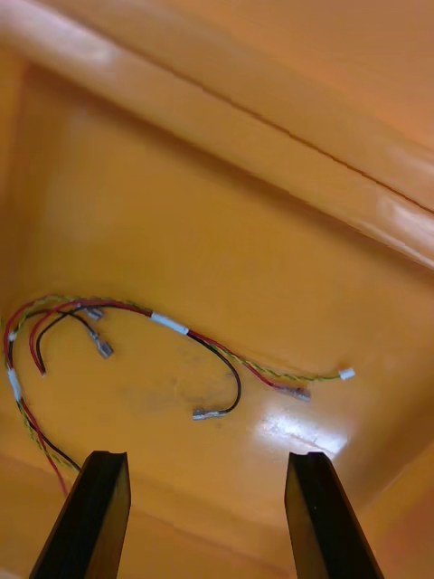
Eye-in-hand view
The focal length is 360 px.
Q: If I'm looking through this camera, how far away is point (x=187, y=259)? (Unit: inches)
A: 7.6
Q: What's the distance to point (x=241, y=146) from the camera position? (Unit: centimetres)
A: 11.0
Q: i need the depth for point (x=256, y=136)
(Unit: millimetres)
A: 109
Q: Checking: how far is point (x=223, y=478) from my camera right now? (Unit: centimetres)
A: 25.6
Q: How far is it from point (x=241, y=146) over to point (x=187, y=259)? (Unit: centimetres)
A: 9.0
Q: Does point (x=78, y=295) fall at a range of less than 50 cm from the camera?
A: yes
